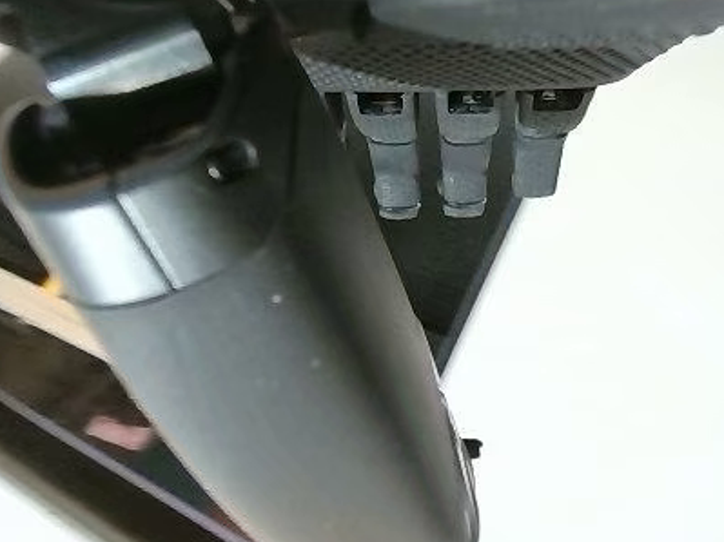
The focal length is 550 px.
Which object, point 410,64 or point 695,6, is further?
point 410,64

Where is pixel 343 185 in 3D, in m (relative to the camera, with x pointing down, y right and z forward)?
(-0.010, -0.002, 0.065)

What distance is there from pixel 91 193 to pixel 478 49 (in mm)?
49

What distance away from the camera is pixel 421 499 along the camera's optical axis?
0.079 m

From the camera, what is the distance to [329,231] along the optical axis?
6.1cm

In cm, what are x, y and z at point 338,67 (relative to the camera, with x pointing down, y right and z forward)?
(-2.9, -0.3, 8.2)

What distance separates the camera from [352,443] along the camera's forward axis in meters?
0.069

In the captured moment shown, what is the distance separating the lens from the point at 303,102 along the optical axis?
61 mm

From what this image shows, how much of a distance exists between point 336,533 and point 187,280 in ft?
0.145

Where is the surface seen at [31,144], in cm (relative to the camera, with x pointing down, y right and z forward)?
(-1.2, -3.1, 5.7)

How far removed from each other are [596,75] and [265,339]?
2.37 inches

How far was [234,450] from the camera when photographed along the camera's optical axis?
0.217 ft

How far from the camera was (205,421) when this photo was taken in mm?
64

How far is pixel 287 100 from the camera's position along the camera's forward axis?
0.059 meters

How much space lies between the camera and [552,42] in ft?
0.207

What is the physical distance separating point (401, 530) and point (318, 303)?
0.136ft

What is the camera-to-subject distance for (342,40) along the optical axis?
0.218ft

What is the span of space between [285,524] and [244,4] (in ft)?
0.207

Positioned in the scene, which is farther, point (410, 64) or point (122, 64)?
point (410, 64)
